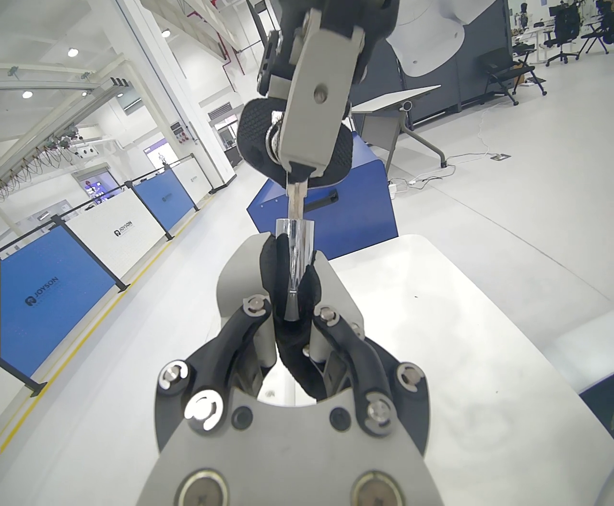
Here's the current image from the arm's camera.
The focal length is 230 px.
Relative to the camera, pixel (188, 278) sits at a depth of 248.3cm.
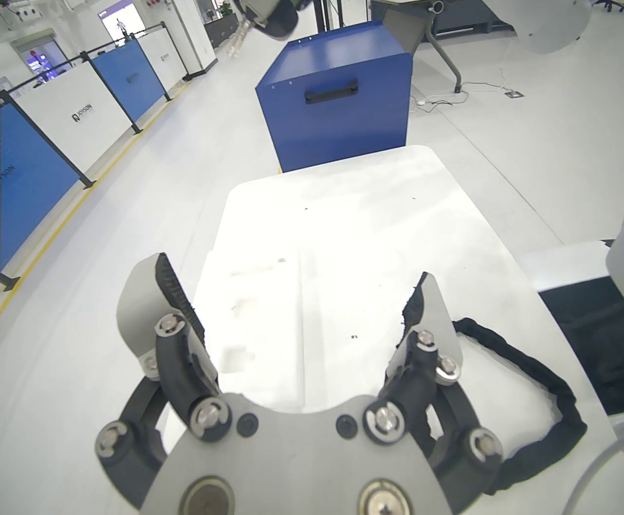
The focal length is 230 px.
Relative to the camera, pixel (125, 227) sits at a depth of 191.8cm.
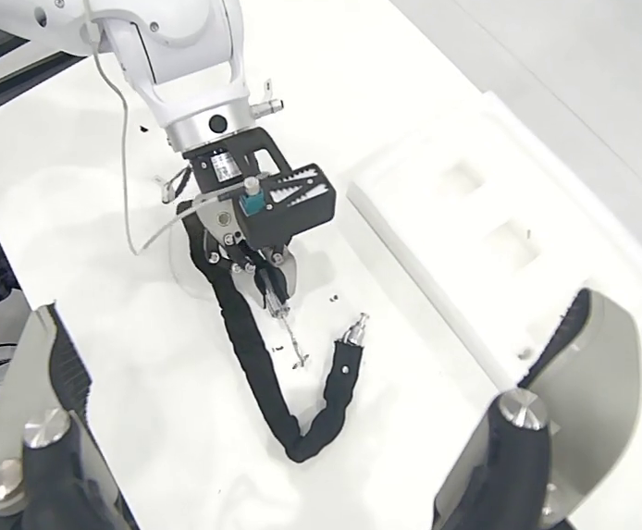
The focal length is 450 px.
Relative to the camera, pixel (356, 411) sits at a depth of 45.0cm.
